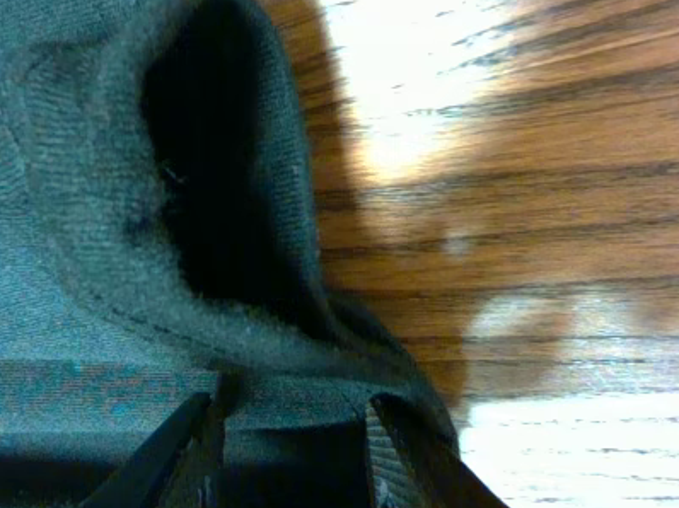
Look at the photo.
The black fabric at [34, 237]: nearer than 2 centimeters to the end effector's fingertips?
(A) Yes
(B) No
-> (B)
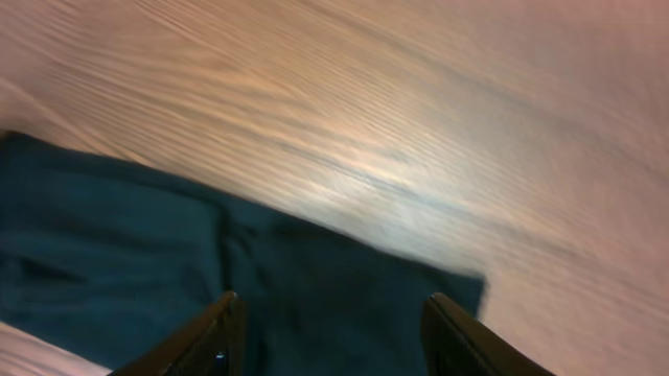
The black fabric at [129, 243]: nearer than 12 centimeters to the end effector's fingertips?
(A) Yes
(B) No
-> (B)
